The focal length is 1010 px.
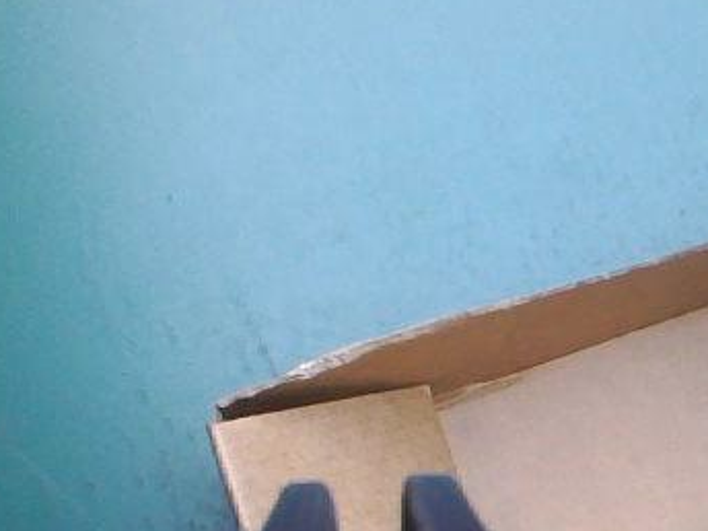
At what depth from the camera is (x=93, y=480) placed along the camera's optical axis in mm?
377

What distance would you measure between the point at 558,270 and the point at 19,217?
21.5cm

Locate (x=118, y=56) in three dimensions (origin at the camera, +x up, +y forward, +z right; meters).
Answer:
(0.087, 0.428, -0.098)

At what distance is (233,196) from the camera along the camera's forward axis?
0.413m

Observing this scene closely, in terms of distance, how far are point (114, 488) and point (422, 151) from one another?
0.593ft

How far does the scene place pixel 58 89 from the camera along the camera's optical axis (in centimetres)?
42.3

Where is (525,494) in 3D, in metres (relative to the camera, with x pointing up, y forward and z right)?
(-0.085, 0.376, 0.064)

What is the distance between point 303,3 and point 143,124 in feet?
0.286

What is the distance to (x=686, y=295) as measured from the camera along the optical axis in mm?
344

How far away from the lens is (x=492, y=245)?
16.13 inches

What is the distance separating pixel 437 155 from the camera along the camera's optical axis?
0.421 m

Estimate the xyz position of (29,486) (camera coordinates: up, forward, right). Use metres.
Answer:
(-0.081, 0.374, -0.119)

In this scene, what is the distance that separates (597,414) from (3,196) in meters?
0.248

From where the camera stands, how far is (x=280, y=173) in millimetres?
417

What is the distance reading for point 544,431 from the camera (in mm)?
383

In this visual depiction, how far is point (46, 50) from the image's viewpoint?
0.428 meters

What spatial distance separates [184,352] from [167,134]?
9.2 centimetres

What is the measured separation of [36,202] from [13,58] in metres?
0.065
